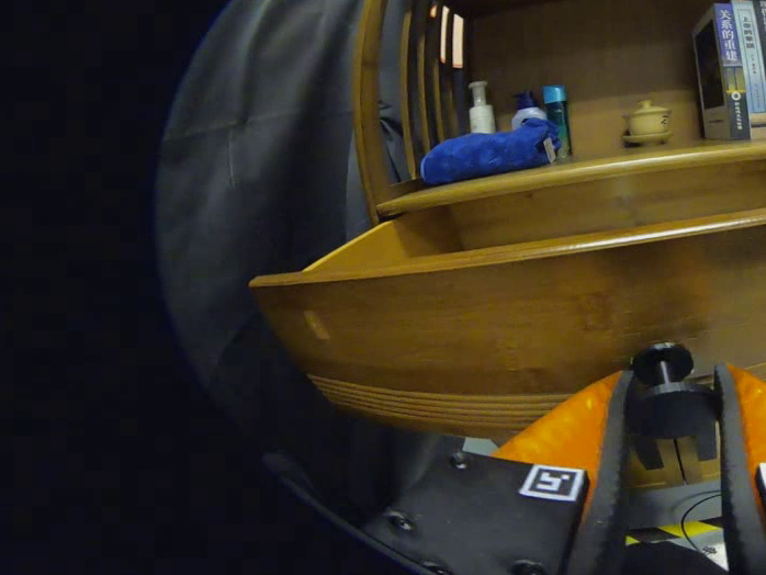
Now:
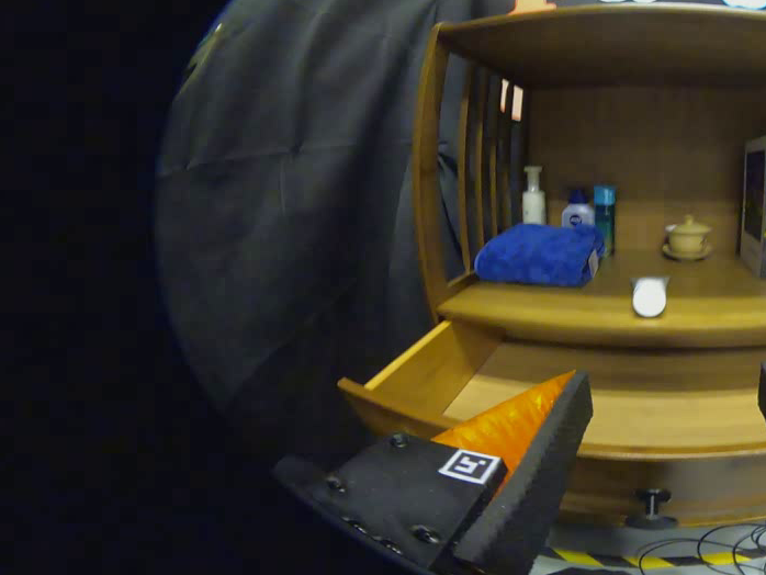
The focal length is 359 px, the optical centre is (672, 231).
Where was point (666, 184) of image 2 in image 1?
[616, 82]
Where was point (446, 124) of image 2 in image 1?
[390, 88]
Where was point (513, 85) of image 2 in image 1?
[453, 13]
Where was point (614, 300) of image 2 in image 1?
[574, 166]
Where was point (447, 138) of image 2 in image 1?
[392, 101]
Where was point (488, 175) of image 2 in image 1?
[434, 84]
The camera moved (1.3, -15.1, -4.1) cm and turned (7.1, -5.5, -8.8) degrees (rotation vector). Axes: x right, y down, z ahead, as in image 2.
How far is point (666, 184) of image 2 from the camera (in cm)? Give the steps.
In image 1: (616, 82)
Lens distortion: too large to triangulate
Estimated depth ≈ 71.7 cm
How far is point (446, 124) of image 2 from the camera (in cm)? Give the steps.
In image 1: (390, 88)
Lens distortion: too large to triangulate
Estimated depth ≈ 103.8 cm
